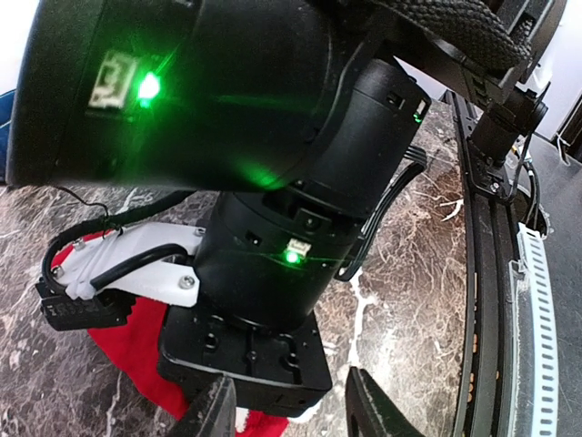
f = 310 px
Please compute the straight-line distance between point (534, 271) and point (477, 291). Report lengths in cm. Format: JSON
Answer: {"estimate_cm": 9.6}
What is the depth value of point (16, 269)? Report lengths in cm. Format: JSON
Answer: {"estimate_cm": 21.1}
How much distance separates the camera from point (478, 305)? Report lengths in cm. Format: JSON
Answer: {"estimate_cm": 24.8}
How far is it from point (301, 116) over to point (478, 305)? Report lengths in cm. Format: JSON
Answer: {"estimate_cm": 27.7}
i need the depth for point (108, 127)
Report lengths in cm. Format: JSON
Answer: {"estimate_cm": 4.1}
Which is closer to where the photo was taken from, point (534, 271) or point (526, 218)? Format: JSON
Answer: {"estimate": "point (534, 271)"}
